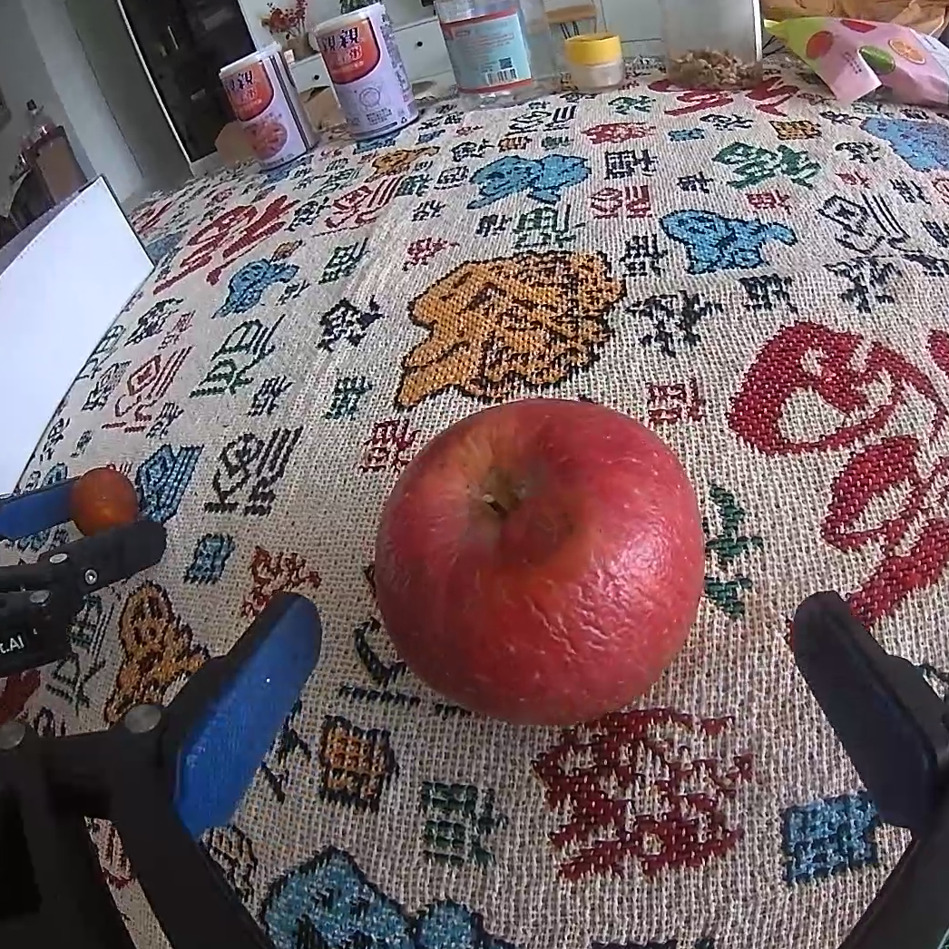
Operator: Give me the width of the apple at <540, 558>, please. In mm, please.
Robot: 64
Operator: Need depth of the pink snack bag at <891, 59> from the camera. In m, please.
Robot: 0.287
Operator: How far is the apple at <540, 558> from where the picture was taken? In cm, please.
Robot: 9.2
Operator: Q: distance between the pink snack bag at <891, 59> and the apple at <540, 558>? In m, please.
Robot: 0.437
